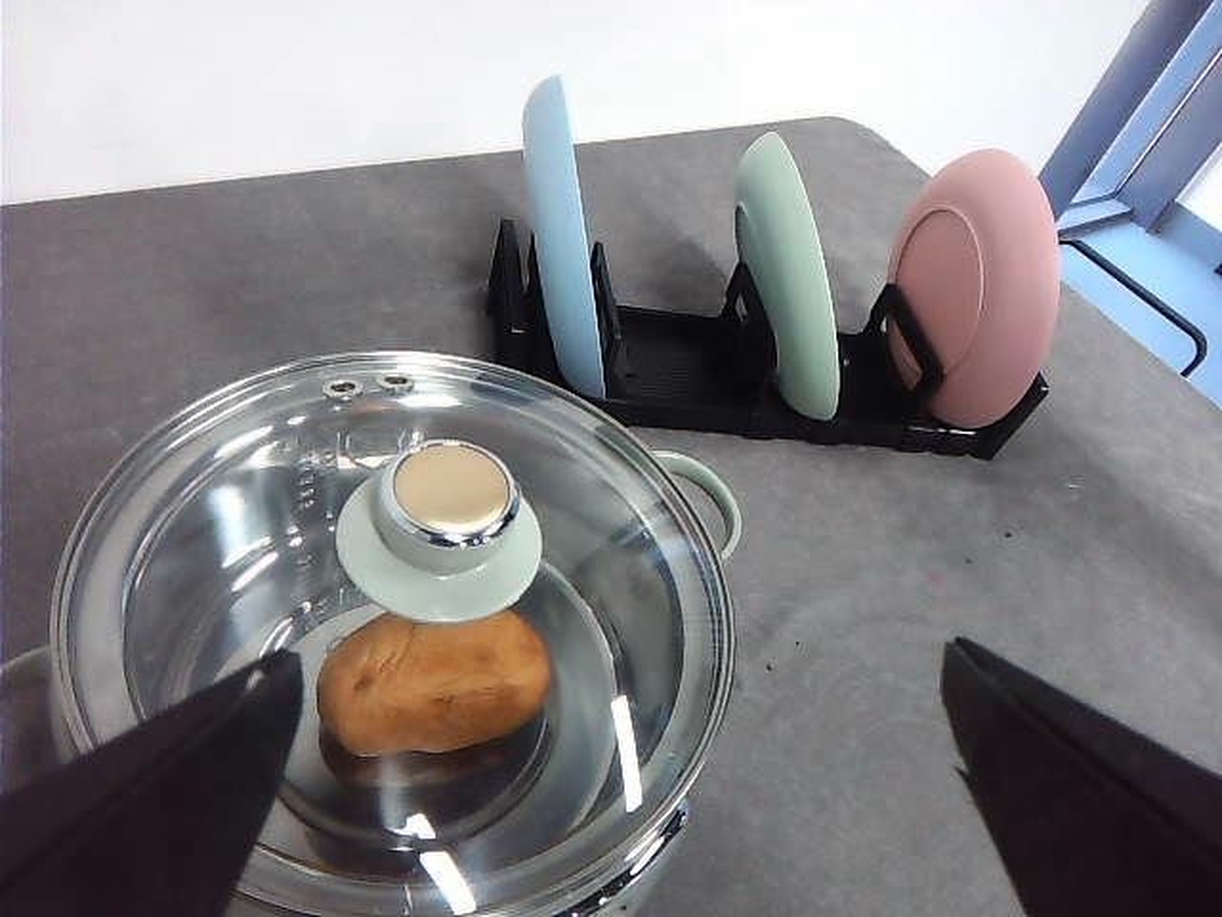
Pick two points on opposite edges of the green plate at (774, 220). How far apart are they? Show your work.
True size ≈ 18.6 cm
Edges: (753, 144), (821, 419)
Size in pixels = √((821 - 753)² + (419 - 144)²) = 283 px
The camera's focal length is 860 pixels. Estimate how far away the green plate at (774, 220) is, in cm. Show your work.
Distance = focal length · true size / size in pixels = 860 · 18.6 / 283 = 56.5 cm
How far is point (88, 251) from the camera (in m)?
0.591
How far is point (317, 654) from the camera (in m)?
0.407
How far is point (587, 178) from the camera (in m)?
0.839
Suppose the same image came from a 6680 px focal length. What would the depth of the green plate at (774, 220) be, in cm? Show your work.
Distance = focal length · true size / size in pixels = 6680 · 18.6 / 283 = 439.0 cm
